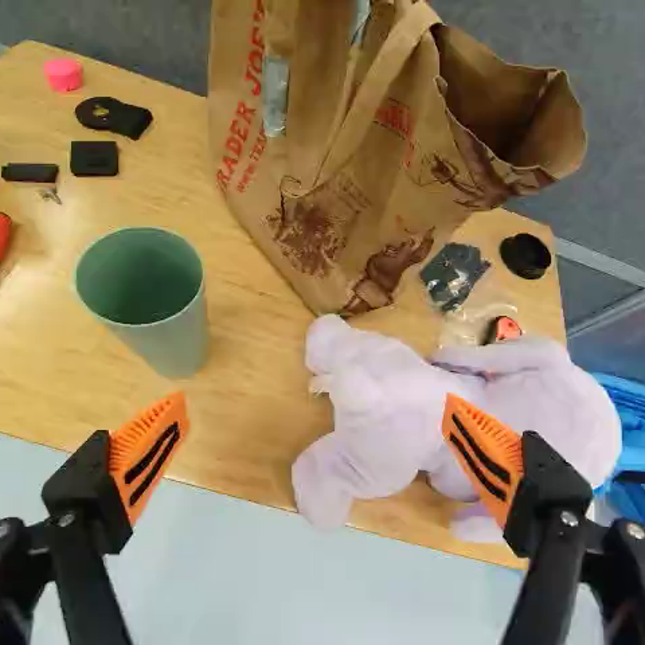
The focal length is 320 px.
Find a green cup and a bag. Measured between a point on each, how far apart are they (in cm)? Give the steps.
Green cup: pixel (139, 276), depth ≈ 29.7 cm
Bag: pixel (402, 128), depth ≈ 25.0 cm
Difference in the image plane ≈ 25.4 cm
Depth difference = 29.7 - 25.0 = 4.7 cm
Total distance = sqrt(difference in the image plane^2 + depth difference^2) = sqrt(25.4^2 + 4.7^2) = 25.8 cm
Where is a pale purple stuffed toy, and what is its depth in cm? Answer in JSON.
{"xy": [387, 393], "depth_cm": 28.4}
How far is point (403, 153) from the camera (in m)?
0.252
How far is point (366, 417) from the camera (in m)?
0.281
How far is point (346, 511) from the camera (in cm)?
31.2
